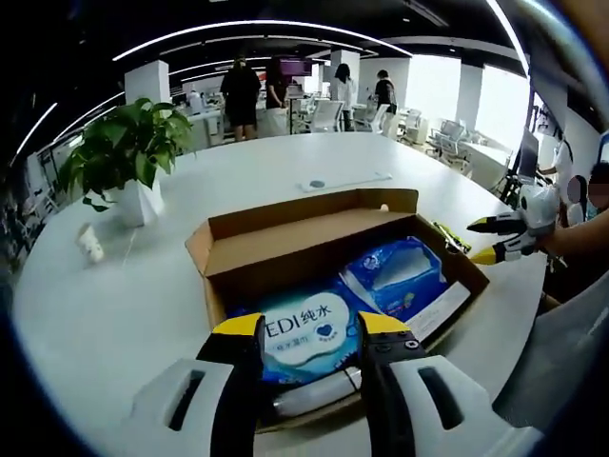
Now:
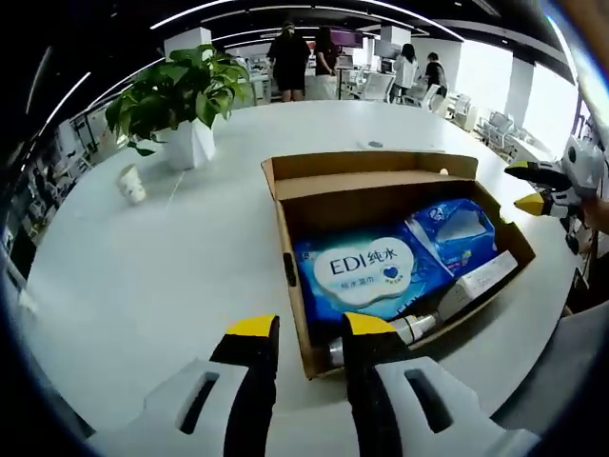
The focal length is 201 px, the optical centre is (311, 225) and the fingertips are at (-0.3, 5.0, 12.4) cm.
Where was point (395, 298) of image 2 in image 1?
[332, 354]
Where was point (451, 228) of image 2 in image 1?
[391, 270]
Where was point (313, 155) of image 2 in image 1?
[247, 211]
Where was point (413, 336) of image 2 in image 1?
[354, 385]
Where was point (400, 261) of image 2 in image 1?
[333, 317]
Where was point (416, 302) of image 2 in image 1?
[350, 357]
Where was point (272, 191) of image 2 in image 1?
[200, 268]
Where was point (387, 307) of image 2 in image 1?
[324, 363]
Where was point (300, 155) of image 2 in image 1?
[234, 213]
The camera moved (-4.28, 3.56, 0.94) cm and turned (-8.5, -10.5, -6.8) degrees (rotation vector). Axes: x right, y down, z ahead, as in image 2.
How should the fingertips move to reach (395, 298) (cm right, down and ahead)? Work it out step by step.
Same point in image 1: (332, 354)
Lens distortion: too large to triangulate
Depth by eye ≈ 17.3 cm
Right of the camera ≈ 8.1 cm
Down from the camera ≈ 7.0 cm
From the fingertips = (right, down, depth) − fingertips = (8.1, 7.0, 17.3) − (-0.3, 5.0, 12.4) = (8.4, 2.0, 4.9) cm
Is that point where the fingertips would close? no
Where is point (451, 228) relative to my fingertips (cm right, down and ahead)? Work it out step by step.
Same point in image 1: (391, 270)
Lens distortion: too large to triangulate
Depth by eye ≈ 20.4 cm
Right of the camera ≈ 17.3 cm
Down from the camera ≈ 0.3 cm
From the fingertips = (right, down, depth) − fingertips = (17.3, 0.3, 20.4) − (-0.3, 5.0, 12.4) = (17.6, -4.7, 8.0) cm
Is that point where the fingertips would close? no
